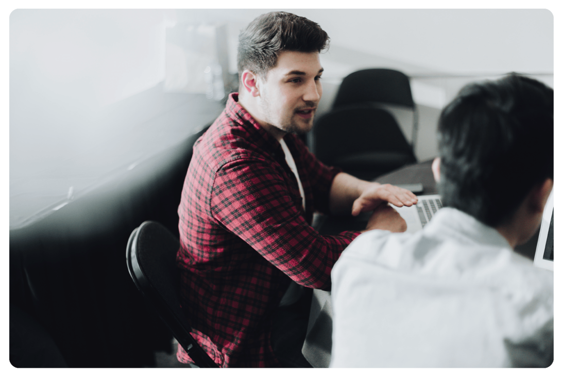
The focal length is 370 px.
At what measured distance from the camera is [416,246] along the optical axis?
527 mm

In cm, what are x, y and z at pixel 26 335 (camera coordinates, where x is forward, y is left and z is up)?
(108, 75, -44)

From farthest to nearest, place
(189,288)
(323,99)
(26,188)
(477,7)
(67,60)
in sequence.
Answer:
(323,99), (477,7), (67,60), (26,188), (189,288)

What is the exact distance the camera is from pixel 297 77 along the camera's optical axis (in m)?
1.04

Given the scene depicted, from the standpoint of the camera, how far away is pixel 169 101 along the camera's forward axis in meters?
2.20

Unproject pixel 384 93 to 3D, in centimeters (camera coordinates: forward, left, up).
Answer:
(253, -72, 66)

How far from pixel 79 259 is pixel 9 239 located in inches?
9.3

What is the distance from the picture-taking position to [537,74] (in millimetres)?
2422

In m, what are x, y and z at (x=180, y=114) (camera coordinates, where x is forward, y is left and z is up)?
(2.04, 0.56, 0.41)

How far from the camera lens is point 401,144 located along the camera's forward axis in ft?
7.77

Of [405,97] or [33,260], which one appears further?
[405,97]

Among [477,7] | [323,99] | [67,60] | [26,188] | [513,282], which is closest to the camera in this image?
[513,282]

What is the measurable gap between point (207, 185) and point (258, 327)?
0.41m

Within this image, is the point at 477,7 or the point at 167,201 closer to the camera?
the point at 167,201

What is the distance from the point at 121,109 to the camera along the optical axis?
72.8 inches

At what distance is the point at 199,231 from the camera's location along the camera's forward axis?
3.10 ft

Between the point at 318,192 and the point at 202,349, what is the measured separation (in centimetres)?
64

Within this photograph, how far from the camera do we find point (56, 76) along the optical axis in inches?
56.6

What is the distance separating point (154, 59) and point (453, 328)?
2.23 metres

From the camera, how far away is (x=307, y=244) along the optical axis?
84cm

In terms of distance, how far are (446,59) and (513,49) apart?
407 millimetres

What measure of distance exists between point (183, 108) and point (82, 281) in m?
1.19
